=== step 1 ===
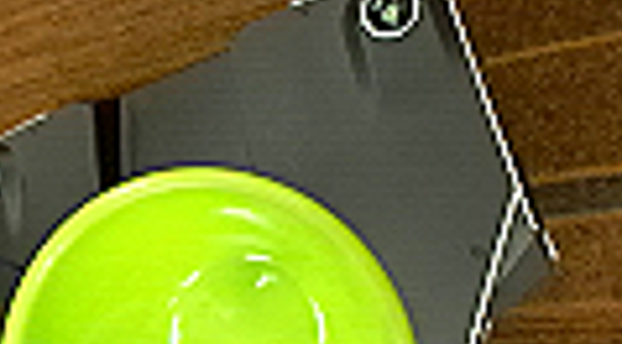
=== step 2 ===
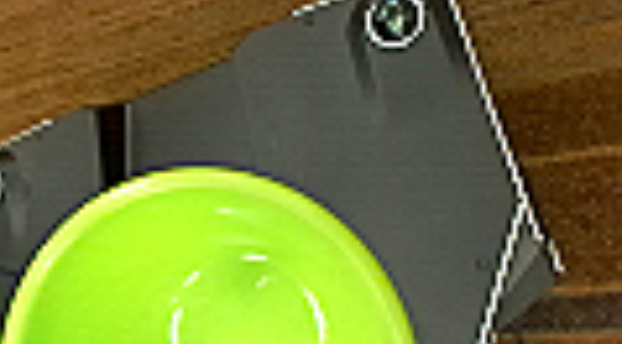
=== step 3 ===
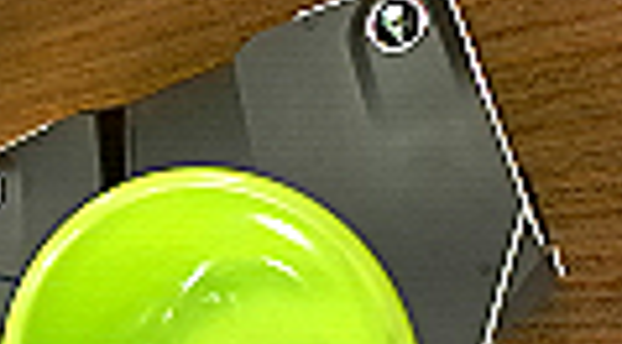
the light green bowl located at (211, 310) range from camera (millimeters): 163
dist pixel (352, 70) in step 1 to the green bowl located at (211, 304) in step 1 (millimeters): 314
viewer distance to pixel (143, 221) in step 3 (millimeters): 155
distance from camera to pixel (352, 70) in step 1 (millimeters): 439
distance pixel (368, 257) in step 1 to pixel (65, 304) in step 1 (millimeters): 99
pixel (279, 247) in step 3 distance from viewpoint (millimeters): 171
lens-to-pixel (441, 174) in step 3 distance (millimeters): 393
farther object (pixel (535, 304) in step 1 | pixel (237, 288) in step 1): pixel (535, 304) in step 1
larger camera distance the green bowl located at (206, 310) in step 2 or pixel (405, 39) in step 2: pixel (405, 39) in step 2
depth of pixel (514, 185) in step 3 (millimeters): 369
